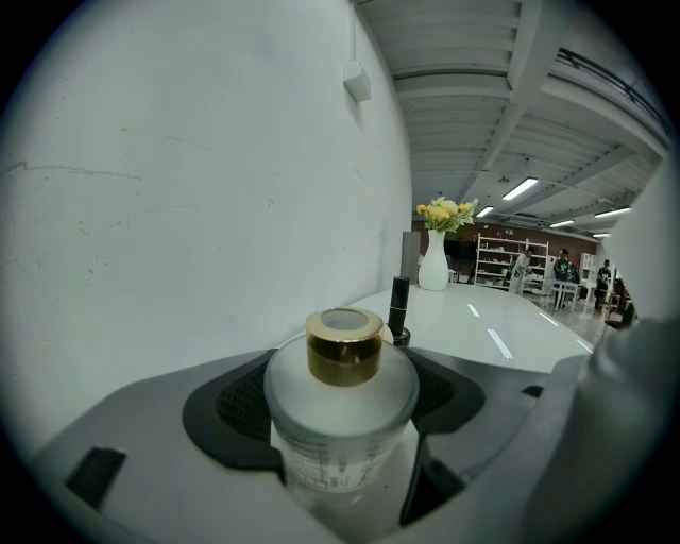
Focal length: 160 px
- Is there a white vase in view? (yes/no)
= Yes
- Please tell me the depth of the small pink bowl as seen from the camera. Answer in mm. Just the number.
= Small pink bowl not visible
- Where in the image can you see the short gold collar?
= x=345, y=347
